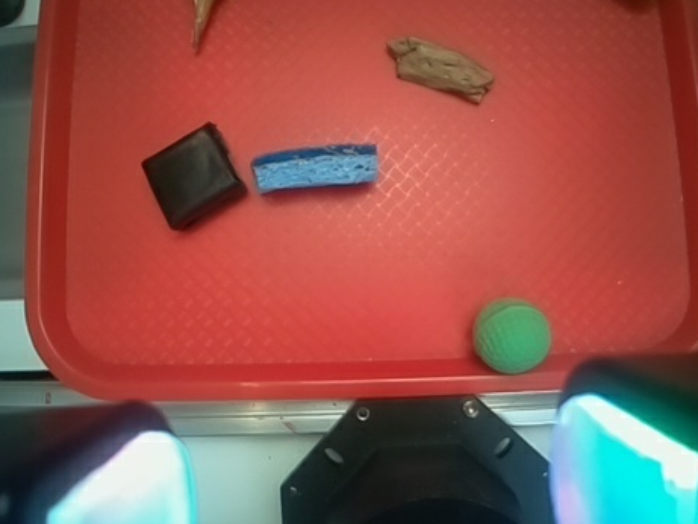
Question: Report the depth value at pixel <14, 44>.
1) 63.6 centimeters 2) 126.0 centimeters 3) 32.1 centimeters
Answer: 3) 32.1 centimeters

Question: I want to know how far pixel <570, 127> is from the camera.
1) 14.7 centimeters 2) 29.8 centimeters 3) 60.4 centimeters 4) 122.7 centimeters
Answer: 2) 29.8 centimeters

Question: What's the camera's distance to pixel <280, 280>?
1) 29.8 centimeters 2) 5.7 centimeters 3) 9.9 centimeters 4) 17.2 centimeters
Answer: 1) 29.8 centimeters

Question: Estimate how far from the lens pixel <156, 394> is.
1) 27.8 centimeters 2) 50.7 centimeters
Answer: 1) 27.8 centimeters

Question: Could you estimate how far pixel <168, 296> is from the camera?
1) 30.1 centimeters 2) 150.2 centimeters 3) 51.4 centimeters 4) 87.9 centimeters
Answer: 1) 30.1 centimeters

Question: How far from the camera would you say pixel <236, 46> is?
1) 6.5 centimeters 2) 68.6 centimeters 3) 14.2 centimeters 4) 31.2 centimeters
Answer: 4) 31.2 centimeters

Question: Find the distance between pixel <152, 93> and the camera.
1) 8.7 centimeters 2) 16.5 centimeters 3) 59.4 centimeters 4) 31.3 centimeters
Answer: 4) 31.3 centimeters

Question: Could you tell me how far apart pixel <570, 127> and pixel <14, 44> really are?
1) 18.4 centimeters 2) 36.4 centimeters
Answer: 2) 36.4 centimeters

